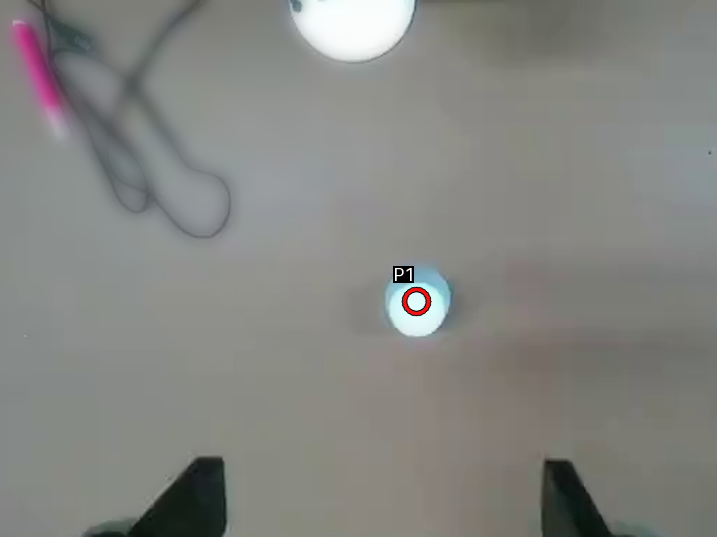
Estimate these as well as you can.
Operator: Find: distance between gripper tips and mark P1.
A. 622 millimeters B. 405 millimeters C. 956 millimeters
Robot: B.
